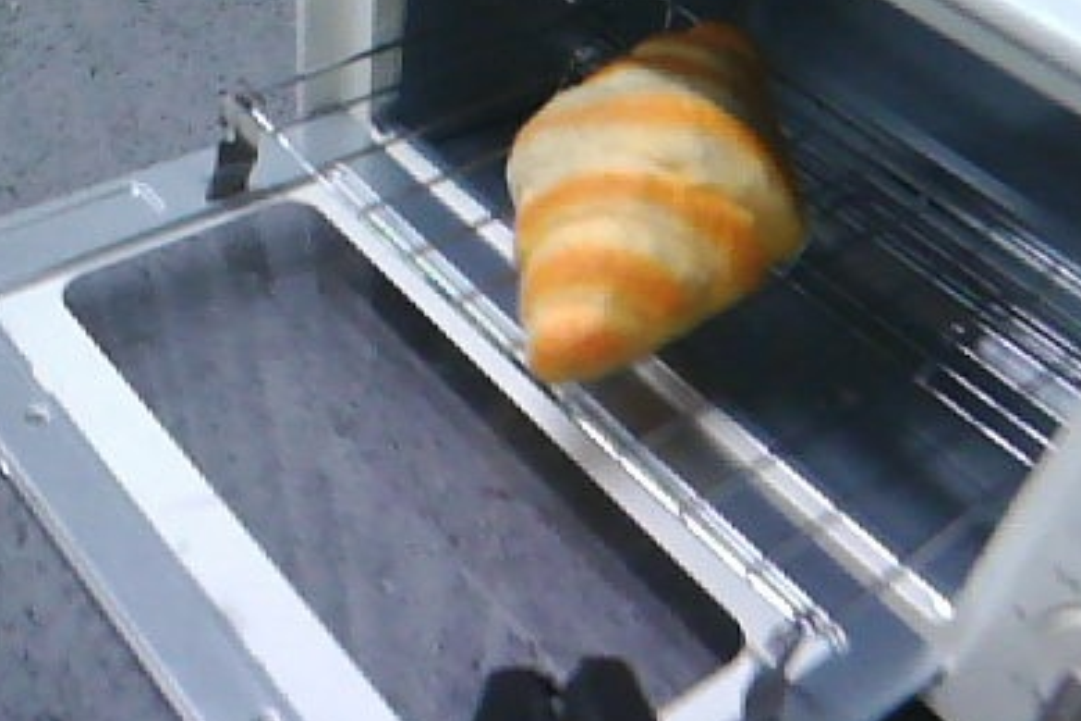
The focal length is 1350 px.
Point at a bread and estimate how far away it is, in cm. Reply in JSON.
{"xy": [649, 176], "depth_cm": 35.2}
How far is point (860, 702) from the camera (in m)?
0.339
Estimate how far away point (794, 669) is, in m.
0.345
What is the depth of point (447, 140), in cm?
47.8
